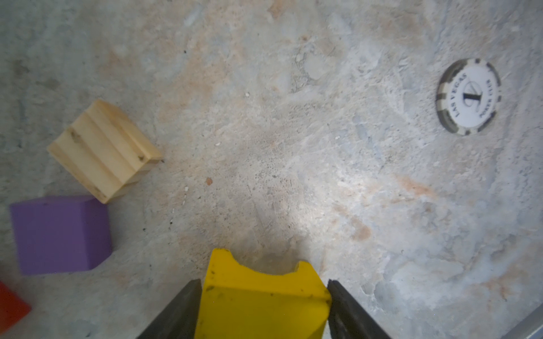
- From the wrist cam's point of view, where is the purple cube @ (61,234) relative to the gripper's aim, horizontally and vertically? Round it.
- The move is 0.09 meters to the left and 0.03 meters up.
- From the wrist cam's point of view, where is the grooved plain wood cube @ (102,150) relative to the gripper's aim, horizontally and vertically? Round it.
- The move is 0.07 meters to the left and 0.06 meters up.
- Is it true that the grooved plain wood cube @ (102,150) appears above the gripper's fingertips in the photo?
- Yes.
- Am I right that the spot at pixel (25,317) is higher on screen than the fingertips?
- No.
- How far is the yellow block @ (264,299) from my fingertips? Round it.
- About 0.02 meters from the yellow block @ (264,299).
